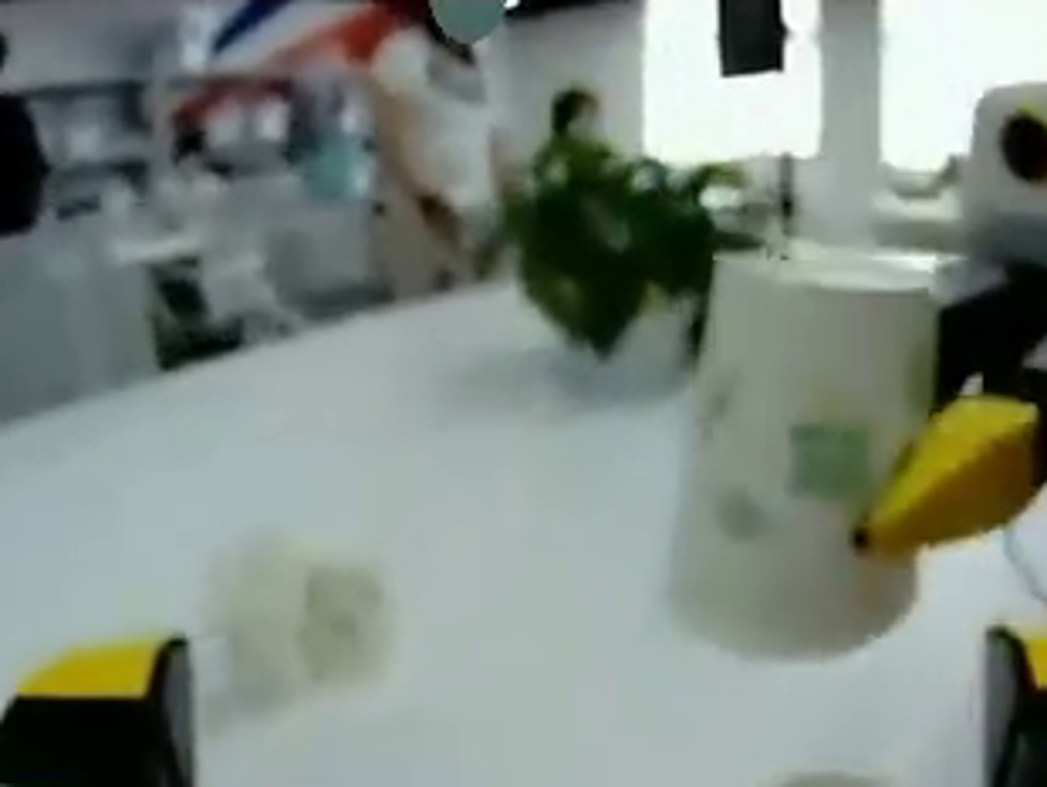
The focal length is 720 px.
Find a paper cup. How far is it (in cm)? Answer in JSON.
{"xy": [822, 339], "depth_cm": 13.8}
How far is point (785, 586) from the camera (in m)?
0.146
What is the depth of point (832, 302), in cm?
13.7
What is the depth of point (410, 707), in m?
0.382
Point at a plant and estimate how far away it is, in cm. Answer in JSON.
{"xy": [613, 231], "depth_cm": 78.8}
